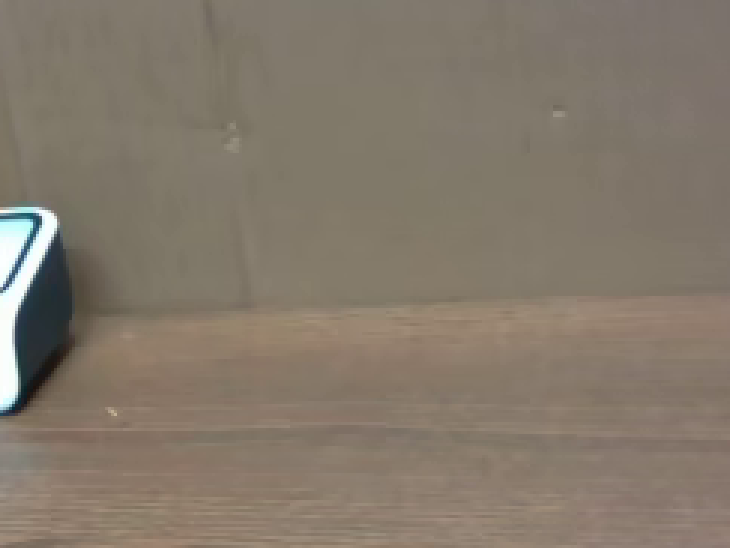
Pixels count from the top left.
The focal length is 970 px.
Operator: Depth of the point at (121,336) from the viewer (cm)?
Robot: approximately 63.0 cm
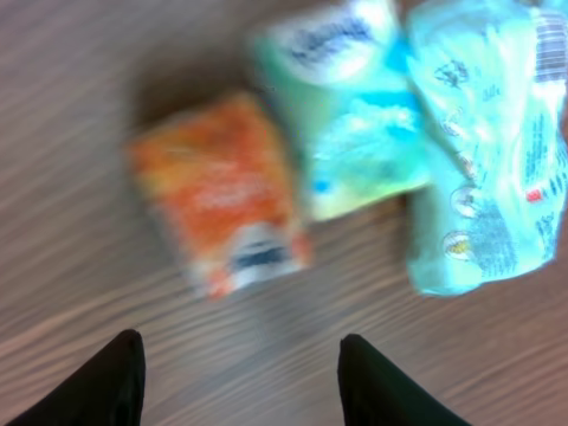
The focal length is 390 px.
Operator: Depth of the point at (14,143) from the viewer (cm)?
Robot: approximately 14.6 cm
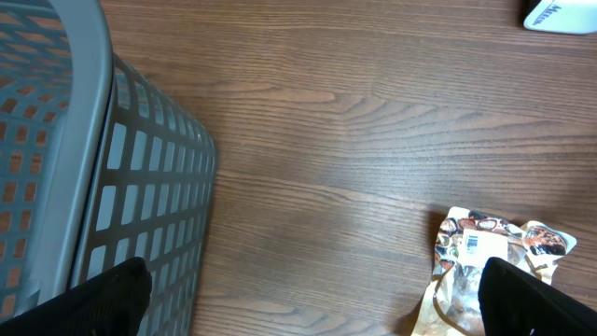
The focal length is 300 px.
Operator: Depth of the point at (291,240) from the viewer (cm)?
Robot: approximately 39.9 cm
